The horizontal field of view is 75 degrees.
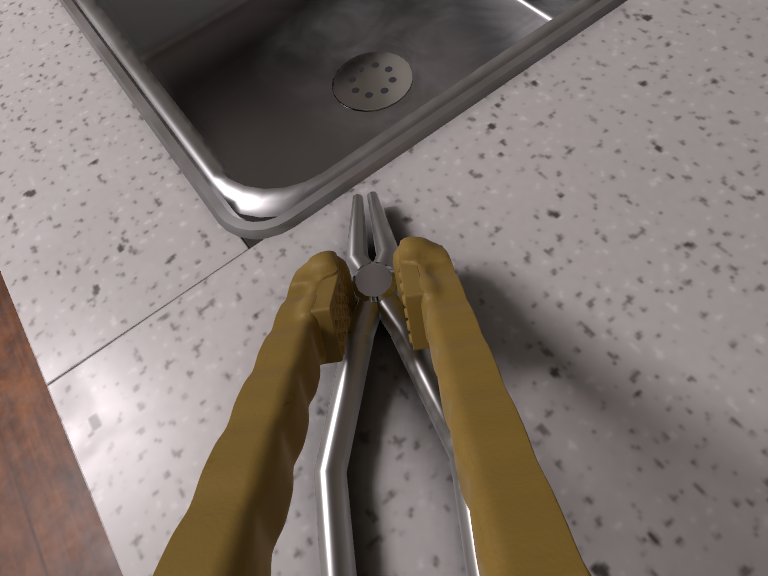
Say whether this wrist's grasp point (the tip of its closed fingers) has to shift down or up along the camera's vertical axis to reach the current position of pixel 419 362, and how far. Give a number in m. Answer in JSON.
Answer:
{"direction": "down", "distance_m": 0.026}

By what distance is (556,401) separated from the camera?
0.16 metres

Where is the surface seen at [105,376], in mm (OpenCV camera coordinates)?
(-103, 33, 183)

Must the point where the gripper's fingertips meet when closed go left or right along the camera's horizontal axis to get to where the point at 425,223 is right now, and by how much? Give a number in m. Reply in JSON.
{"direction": "right", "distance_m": 0.020}

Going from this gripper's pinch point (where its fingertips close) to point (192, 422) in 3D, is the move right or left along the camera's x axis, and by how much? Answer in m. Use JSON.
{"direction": "left", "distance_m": 0.063}

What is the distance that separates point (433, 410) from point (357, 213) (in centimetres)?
7.9

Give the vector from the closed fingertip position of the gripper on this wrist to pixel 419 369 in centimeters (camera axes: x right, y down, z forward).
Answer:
(1.5, 2.8, -1.6)

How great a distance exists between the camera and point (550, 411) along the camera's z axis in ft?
0.52

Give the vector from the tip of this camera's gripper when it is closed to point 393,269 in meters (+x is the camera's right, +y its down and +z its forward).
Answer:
(0.007, -0.004, 0.004)

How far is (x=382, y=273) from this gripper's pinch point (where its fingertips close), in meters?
0.004

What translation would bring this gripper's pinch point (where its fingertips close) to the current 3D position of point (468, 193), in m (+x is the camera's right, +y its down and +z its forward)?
(0.037, -0.035, 0.025)

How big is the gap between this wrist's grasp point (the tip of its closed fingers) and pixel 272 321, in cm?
4.2

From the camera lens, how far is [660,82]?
210 mm

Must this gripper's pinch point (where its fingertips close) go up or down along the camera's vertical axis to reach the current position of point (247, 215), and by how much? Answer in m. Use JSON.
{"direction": "up", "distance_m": 0.028}

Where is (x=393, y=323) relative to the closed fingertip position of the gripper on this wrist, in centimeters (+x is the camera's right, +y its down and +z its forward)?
(0.7, 1.4, -0.8)

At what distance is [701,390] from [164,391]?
17.9 cm

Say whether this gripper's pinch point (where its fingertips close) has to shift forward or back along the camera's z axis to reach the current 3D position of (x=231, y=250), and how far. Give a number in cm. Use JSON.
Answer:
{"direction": "forward", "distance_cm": 2.7}

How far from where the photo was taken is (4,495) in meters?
1.12

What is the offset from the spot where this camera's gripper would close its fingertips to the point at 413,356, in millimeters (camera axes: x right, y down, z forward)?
(13, 24, -14)
